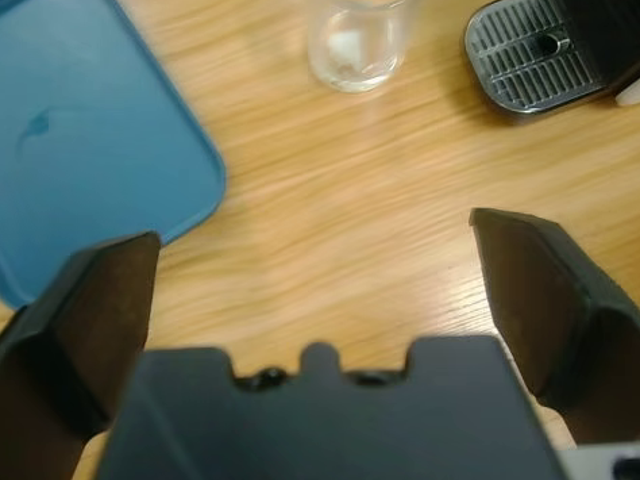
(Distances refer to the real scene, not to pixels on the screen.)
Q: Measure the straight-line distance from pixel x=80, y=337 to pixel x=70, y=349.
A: 0.3 cm.
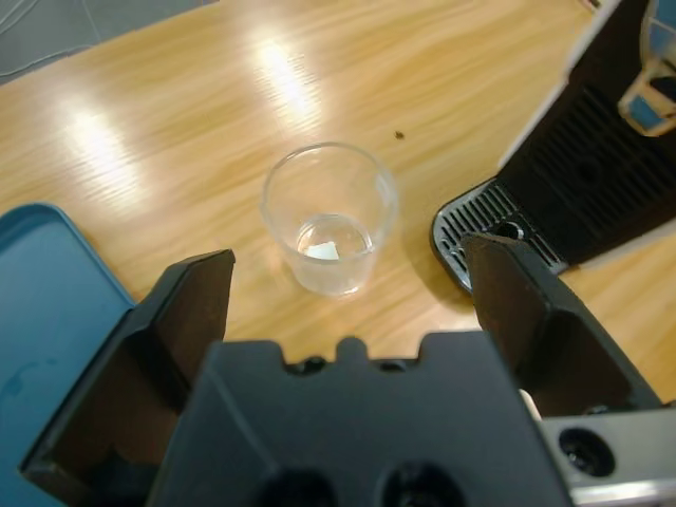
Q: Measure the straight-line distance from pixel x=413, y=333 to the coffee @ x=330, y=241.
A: 9.3 cm.
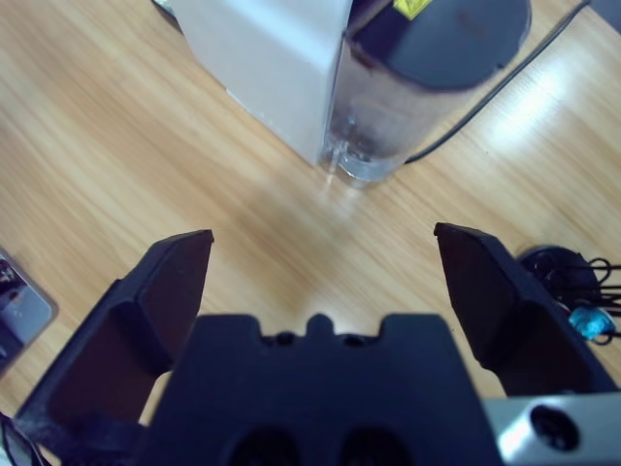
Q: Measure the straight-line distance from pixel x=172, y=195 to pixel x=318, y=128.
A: 16.6 cm.
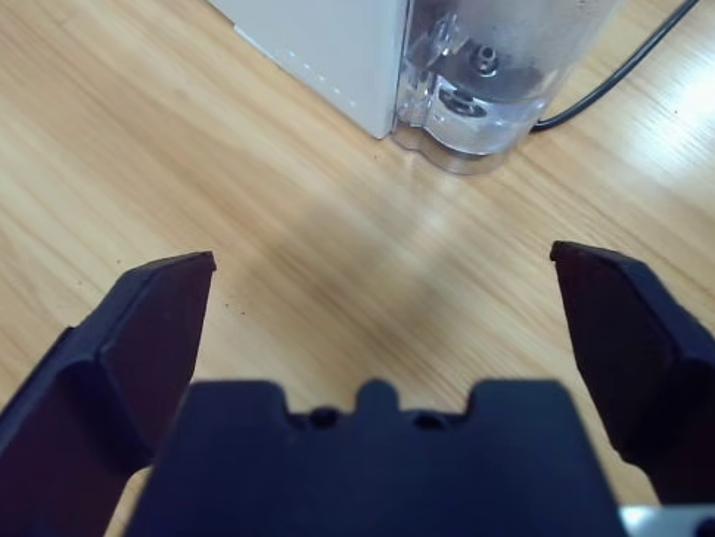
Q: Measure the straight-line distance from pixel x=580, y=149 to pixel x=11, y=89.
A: 35.8 cm.
